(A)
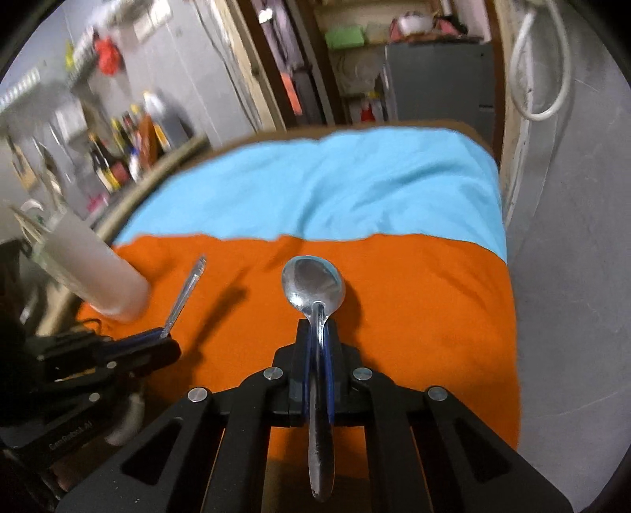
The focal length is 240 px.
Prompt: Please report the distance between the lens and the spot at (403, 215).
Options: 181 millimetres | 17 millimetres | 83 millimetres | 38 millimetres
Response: 181 millimetres

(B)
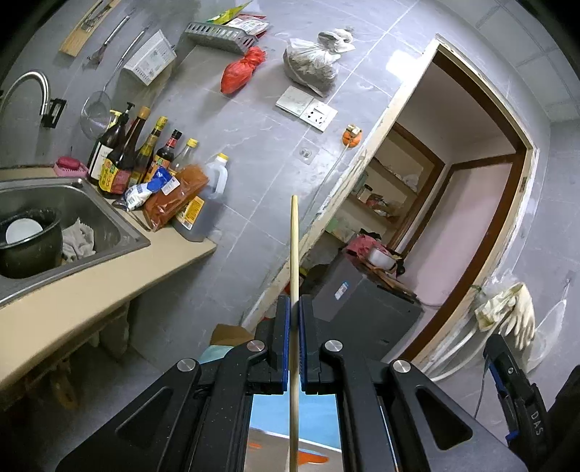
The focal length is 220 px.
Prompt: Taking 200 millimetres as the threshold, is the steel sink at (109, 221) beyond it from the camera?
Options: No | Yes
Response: Yes

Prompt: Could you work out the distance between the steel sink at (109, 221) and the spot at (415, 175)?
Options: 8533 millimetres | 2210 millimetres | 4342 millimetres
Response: 2210 millimetres

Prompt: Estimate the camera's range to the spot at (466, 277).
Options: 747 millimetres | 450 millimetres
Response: 747 millimetres

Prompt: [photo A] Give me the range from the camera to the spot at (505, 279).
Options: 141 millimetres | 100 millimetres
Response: 141 millimetres

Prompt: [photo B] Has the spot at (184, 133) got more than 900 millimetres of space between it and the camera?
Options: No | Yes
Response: No

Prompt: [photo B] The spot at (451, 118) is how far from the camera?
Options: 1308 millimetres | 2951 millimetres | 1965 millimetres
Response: 1308 millimetres

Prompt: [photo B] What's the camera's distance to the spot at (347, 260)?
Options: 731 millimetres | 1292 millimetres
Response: 1292 millimetres

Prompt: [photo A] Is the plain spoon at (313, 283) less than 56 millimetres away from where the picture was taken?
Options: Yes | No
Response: No

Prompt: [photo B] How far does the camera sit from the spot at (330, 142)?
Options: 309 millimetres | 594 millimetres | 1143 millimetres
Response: 594 millimetres

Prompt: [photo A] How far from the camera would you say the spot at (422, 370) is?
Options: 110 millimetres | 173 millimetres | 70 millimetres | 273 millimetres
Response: 110 millimetres

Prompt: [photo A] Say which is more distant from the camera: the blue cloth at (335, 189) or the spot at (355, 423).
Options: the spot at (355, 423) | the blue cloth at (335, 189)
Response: the blue cloth at (335, 189)

